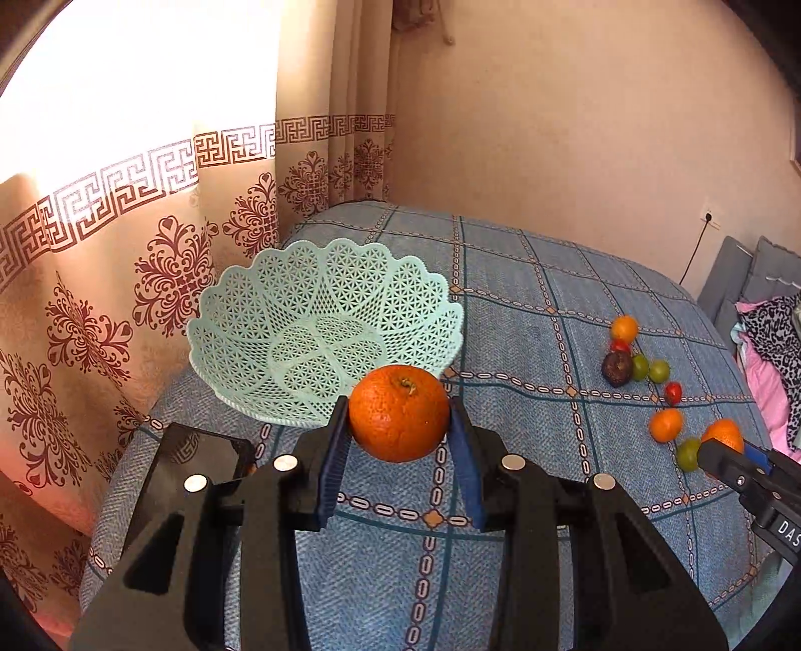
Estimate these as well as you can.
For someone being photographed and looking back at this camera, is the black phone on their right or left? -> Right.
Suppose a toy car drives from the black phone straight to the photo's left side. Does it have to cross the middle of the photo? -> No.
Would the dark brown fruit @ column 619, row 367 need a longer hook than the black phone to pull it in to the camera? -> Yes.
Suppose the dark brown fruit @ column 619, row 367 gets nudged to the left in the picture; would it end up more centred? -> Yes.
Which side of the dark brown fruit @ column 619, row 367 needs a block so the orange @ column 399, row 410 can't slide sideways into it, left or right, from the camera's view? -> Left.
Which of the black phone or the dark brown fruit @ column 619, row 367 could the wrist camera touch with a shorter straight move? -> The black phone.
